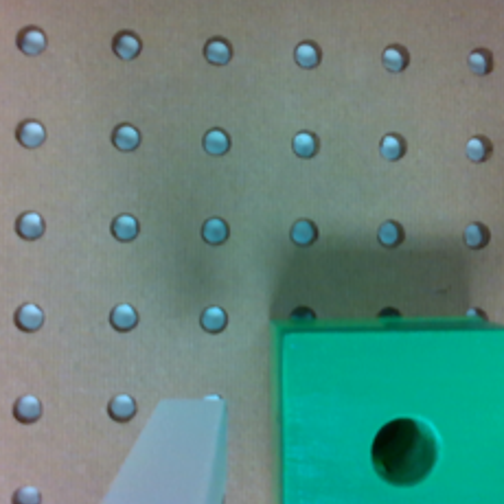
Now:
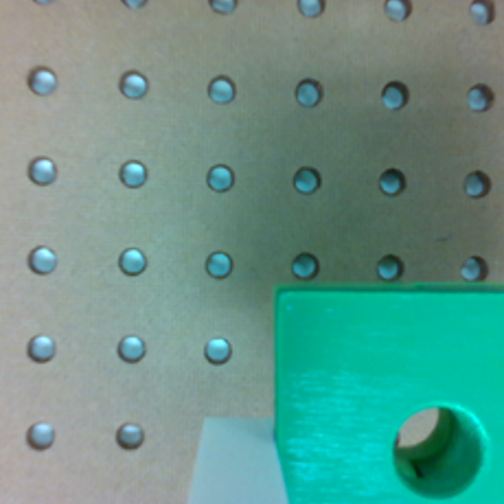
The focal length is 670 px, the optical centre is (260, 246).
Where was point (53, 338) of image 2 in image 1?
[40, 398]
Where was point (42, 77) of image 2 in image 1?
[31, 130]
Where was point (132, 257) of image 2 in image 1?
[123, 312]
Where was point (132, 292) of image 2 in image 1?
[123, 349]
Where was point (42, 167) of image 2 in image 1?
[30, 222]
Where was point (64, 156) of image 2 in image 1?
[53, 210]
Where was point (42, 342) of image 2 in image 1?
[29, 402]
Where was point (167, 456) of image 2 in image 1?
out of view
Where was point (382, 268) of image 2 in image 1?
hidden
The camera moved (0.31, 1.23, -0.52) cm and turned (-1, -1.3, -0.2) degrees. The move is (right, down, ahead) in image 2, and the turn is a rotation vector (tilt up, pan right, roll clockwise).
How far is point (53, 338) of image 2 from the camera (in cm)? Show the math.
In image 1: (40, 398)
Lens distortion: small
Corrected for the turn = (40, 398) rotated by (1, 1.3, 0.2) degrees = (57, 384)
Disparity in y = 384 - 338 = 46 px
Pixels from centre = 384 - 246 = 138 px
Depth = (focal length · move down - pixels from centre · move ahead) / disparity = (670 · 1.23 - 138 · (-0.52)) / 46 = (824.1 - (-71.76)) / 46 = 895.86 / 46 = 19.5 cm
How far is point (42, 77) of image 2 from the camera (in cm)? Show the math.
In image 1: (31, 130)
Lens distortion: small
Corrected for the turn = (31, 130) rotated by (1, 1.3, 0.2) degrees = (48, 118)
Disparity in y = 118 - 77 = 41 px
Pixels from centre = 118 - 246 = -128 px
Depth = (focal length · move down - pixels from centre · move ahead) / disparity = (670 · 1.23 - (-128) · (-0.52)) / 41 = (824.1 - 66.56) / 41 = 757.54 / 41 = 18.5 cm
